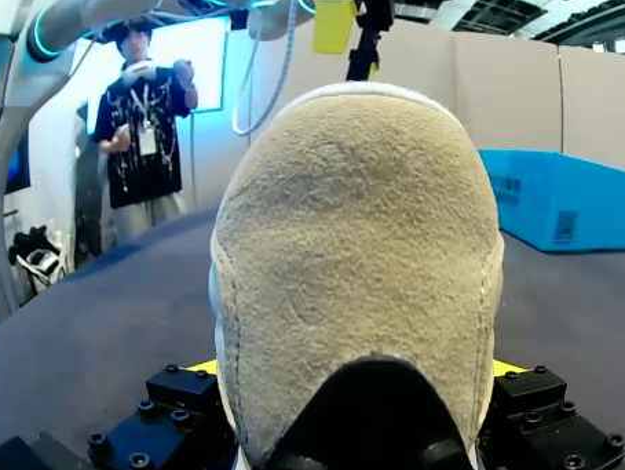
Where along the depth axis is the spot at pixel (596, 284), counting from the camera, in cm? 19.8cm
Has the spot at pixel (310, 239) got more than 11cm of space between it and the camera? nope
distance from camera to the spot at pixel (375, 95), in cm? 6.5cm
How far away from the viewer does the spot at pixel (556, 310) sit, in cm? 17.2cm
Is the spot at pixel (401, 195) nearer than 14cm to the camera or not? yep
